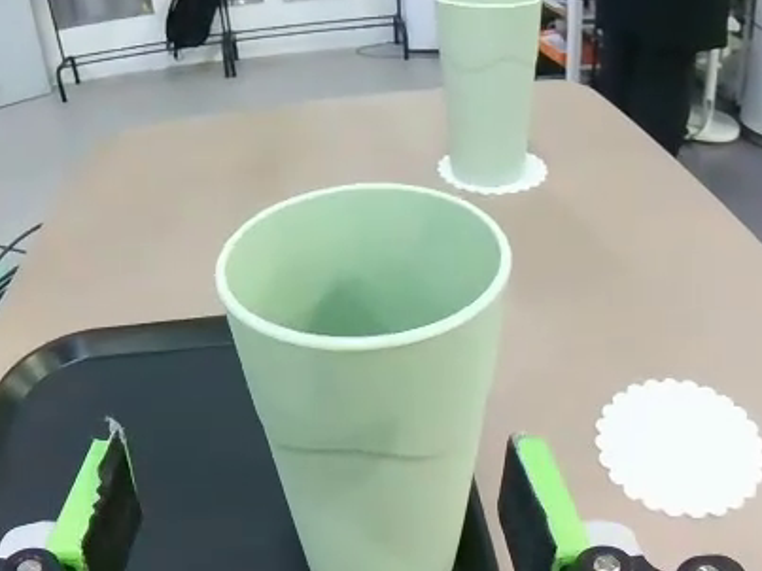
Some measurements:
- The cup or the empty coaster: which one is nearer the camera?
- the cup
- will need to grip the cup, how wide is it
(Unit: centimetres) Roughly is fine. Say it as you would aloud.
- seven centimetres
